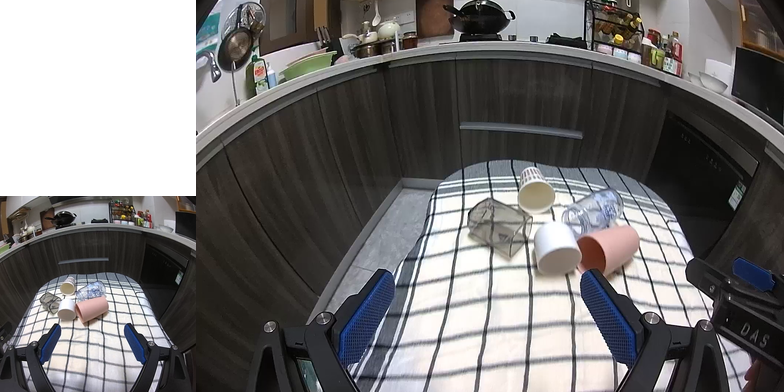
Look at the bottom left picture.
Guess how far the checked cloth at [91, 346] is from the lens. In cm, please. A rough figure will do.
The camera is 26 cm from the checked cloth at [91, 346].

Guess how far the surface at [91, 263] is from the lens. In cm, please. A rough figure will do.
The camera is 103 cm from the surface at [91, 263].

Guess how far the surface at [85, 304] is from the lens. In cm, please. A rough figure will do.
The camera is 30 cm from the surface at [85, 304].

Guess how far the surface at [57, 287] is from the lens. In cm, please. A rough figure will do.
The camera is 51 cm from the surface at [57, 287].

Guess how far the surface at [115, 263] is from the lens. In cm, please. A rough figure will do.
The camera is 102 cm from the surface at [115, 263].

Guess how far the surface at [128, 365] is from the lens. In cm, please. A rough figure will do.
The camera is 20 cm from the surface at [128, 365].

